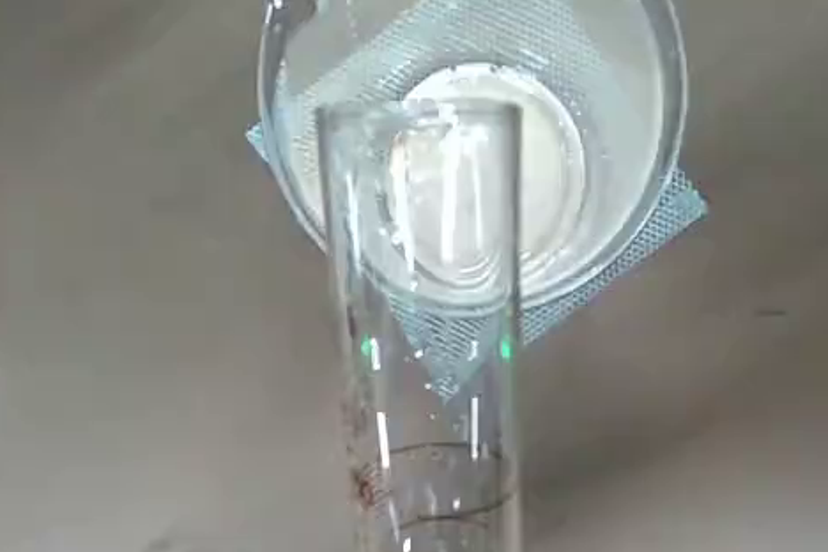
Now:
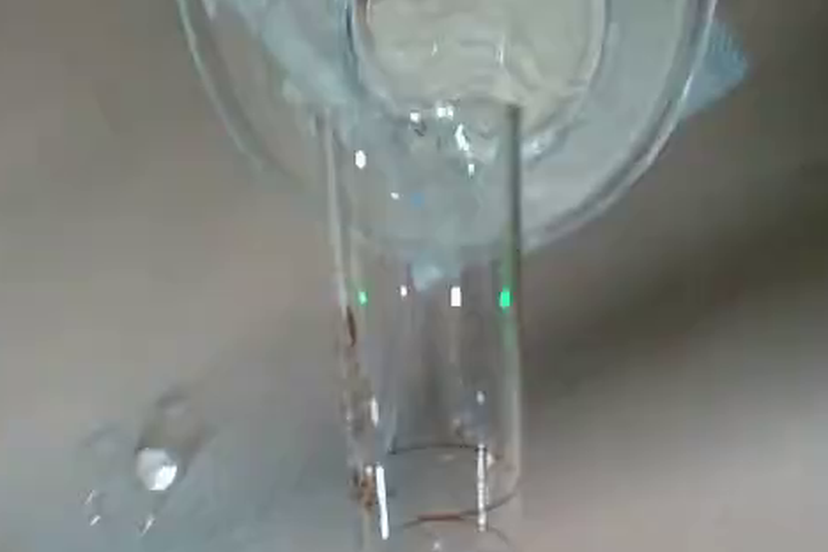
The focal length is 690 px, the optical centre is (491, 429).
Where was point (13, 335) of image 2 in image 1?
[8, 481]
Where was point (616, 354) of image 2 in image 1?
[605, 484]
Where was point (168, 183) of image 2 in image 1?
[181, 332]
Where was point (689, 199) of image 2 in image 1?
[661, 336]
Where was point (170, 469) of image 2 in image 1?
out of view
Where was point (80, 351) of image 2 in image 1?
[74, 495]
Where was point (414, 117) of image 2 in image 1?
moved
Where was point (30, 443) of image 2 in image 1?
out of view
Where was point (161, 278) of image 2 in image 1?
[165, 421]
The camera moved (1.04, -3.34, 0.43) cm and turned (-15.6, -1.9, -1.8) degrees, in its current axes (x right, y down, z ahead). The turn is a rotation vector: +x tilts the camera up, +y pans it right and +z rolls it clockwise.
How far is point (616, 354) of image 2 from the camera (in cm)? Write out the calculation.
Same point in image 1: (605, 484)
Lens distortion: small
Without the rotation = (605, 484) rotated by (15.6, 1.9, 1.8) degrees = (632, 298)
Shift in y = 298 − 354 = -56 px
Pixels from centre = 298 − 429 = -131 px
Depth = (focal length × move down − pixels from centre × move ahead) ÷ shift = (690 × (-3.34) − (-131) × 0.43) ÷ (-56) = (-2304.6 − (-56.33)) ÷ (-56) = -2248.27 ÷ (-56) = 40.1 cm
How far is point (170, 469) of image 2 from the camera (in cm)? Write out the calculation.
Same point in image 1: out of view, so can't triangulate
Depth ≈ 44.9 cm
